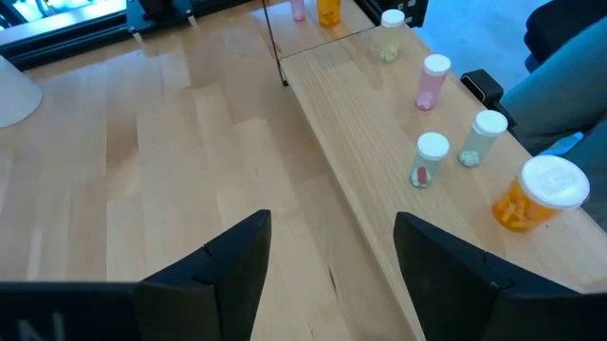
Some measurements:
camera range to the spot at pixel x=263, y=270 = 9.6cm
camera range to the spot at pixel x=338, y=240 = 34.2cm
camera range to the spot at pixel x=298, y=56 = 43.8cm
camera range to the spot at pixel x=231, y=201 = 38.2cm
